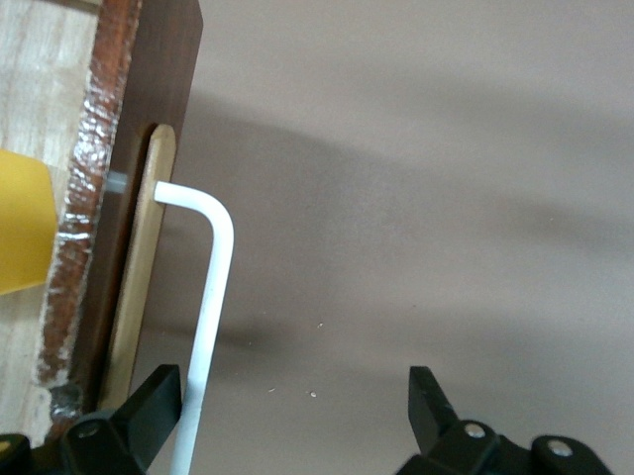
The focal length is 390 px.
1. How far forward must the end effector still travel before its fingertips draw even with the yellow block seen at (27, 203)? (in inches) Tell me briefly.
Approximately 0.4 in.
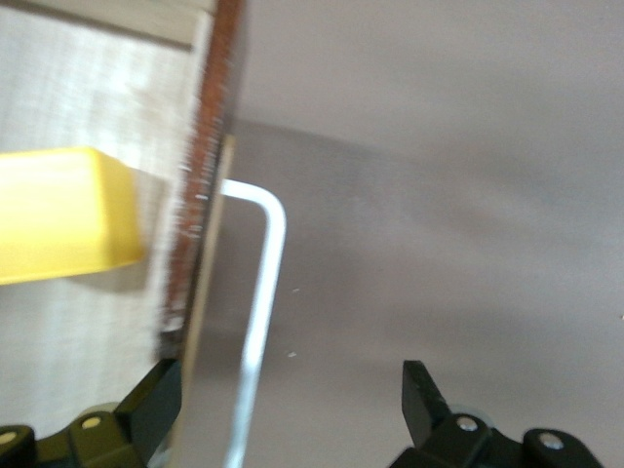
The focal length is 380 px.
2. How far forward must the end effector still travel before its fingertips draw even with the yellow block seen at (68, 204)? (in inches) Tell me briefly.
Approximately 0.3 in.
